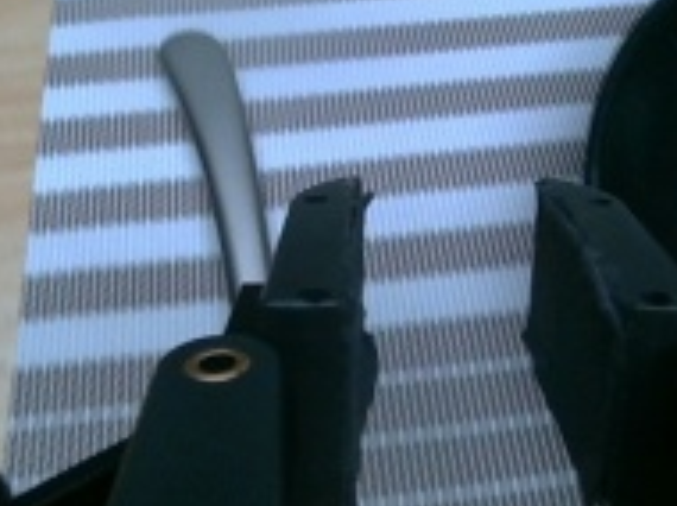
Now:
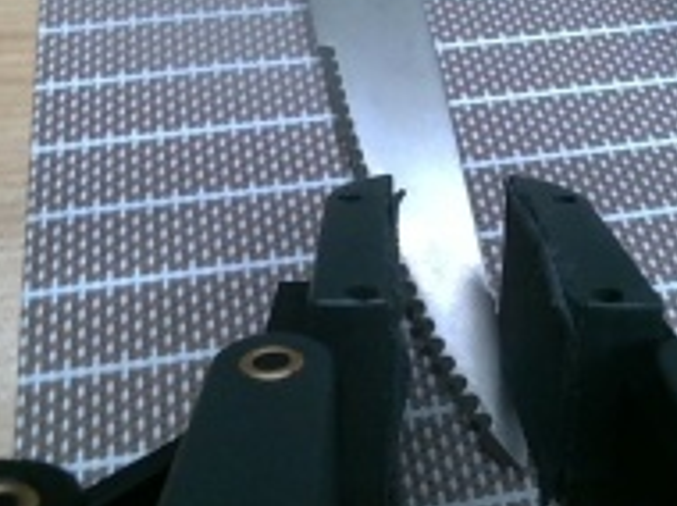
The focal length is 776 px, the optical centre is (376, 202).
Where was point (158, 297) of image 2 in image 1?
out of view
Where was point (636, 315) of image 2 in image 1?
on the gripper
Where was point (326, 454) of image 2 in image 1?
on the gripper
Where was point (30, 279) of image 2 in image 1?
out of view
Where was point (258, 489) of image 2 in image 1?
on the gripper
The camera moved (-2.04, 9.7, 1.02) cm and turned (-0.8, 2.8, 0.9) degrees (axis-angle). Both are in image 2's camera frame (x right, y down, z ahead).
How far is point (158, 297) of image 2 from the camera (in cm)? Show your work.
In image 1: out of view, so can't triangulate
Depth ≈ 11.2 cm
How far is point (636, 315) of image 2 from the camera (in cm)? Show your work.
In image 1: it moves with the camera, so can't triangulate
Depth ≈ 7.3 cm
